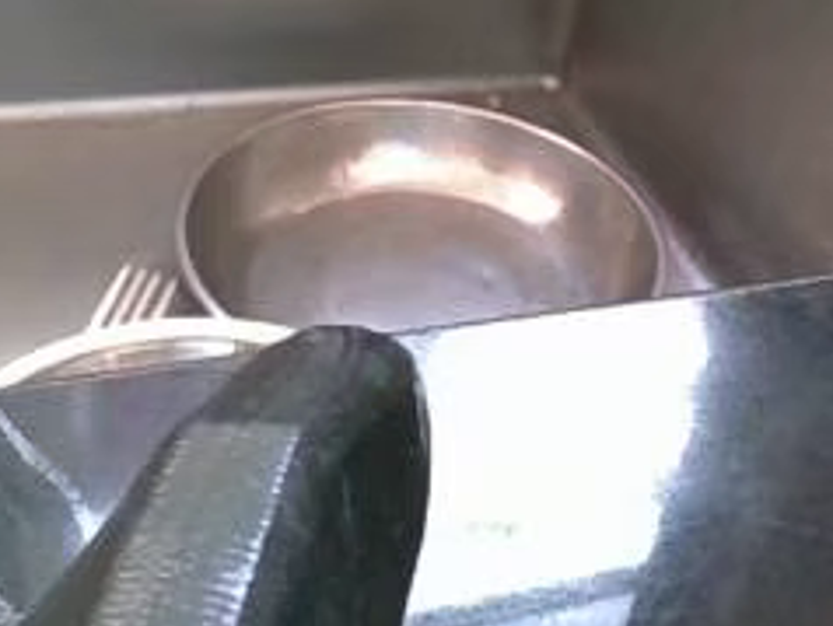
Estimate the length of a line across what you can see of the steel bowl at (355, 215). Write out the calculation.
Real size ≈ 17.2 cm
Endpoints: (183, 215), (649, 215)
Size in the image = 649 − 183 = 466 px
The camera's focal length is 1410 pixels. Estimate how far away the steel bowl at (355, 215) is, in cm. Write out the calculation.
Distance from the camera = focal length × real size ÷ size in the image = 1410 × 17.2 ÷ 466 = 52.0 cm
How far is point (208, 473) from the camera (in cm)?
7.2
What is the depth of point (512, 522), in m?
0.138
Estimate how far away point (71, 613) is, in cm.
6.5
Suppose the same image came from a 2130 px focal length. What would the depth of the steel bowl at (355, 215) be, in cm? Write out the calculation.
Distance from the camera = focal length × real size ÷ size in the image = 2130 × 17.2 ÷ 466 = 78.6 cm
